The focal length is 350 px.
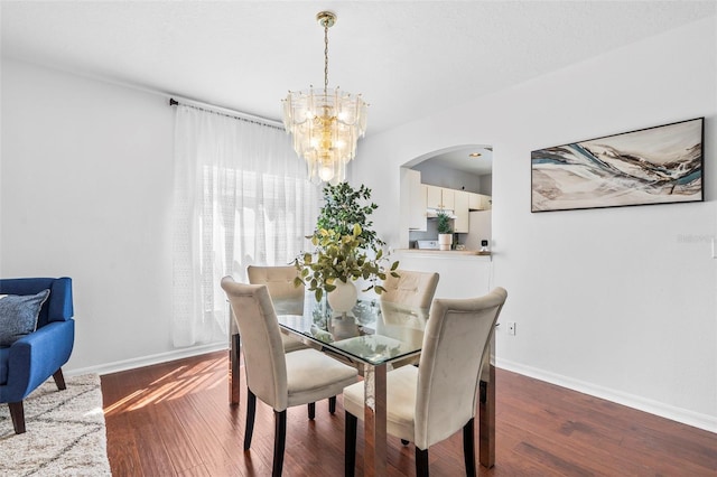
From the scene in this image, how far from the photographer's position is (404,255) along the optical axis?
14.0ft

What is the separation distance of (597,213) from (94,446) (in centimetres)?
360

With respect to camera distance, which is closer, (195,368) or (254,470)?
(254,470)

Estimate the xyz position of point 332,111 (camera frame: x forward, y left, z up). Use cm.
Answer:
(228, 17, 82)

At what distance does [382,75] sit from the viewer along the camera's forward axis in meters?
2.99

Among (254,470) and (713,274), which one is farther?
(713,274)

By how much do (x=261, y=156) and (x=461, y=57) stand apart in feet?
7.65

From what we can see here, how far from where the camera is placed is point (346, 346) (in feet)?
5.36

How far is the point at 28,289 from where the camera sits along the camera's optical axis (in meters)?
2.55

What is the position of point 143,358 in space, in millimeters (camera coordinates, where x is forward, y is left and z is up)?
(3275, 1990, -1117)

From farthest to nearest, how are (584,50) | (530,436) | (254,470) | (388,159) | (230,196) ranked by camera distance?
(388,159) → (230,196) → (584,50) → (530,436) → (254,470)

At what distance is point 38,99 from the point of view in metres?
2.84

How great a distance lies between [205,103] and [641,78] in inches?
146

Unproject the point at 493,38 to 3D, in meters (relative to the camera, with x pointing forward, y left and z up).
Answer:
(2.44, -0.93, 1.38)

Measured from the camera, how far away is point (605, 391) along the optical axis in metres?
2.62

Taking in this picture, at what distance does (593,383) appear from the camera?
8.83ft

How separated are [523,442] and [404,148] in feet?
10.3

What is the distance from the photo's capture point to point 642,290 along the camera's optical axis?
8.09ft

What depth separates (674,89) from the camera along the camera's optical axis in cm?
234

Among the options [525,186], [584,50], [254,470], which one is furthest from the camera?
[525,186]

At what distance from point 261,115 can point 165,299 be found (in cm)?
218

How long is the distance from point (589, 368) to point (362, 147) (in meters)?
3.49

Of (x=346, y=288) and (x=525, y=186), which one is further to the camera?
(x=525, y=186)
